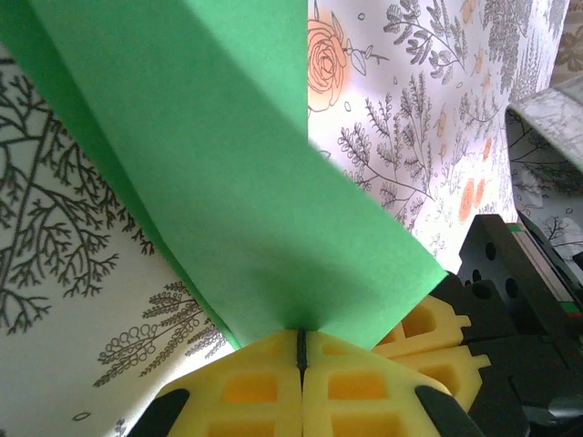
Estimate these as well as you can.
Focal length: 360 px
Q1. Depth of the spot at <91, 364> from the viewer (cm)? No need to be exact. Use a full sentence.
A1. From the viewpoint of this photo, the spot at <91, 364> is 7 centimeters away.

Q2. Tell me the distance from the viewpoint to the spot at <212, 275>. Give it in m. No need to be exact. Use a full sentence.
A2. The spot at <212, 275> sits 0.08 meters from the camera.

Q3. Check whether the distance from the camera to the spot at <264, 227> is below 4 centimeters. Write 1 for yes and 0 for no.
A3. 0

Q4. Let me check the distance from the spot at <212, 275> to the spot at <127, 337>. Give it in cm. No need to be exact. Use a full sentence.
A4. The real-world distance between the spot at <212, 275> and the spot at <127, 337> is approximately 2 centimeters.

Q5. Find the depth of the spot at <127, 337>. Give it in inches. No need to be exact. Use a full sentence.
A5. In camera coordinates, the spot at <127, 337> has a depth of 3 inches.

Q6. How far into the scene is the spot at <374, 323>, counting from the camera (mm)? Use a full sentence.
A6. From where the picture was taken, the spot at <374, 323> is about 85 millimeters away.

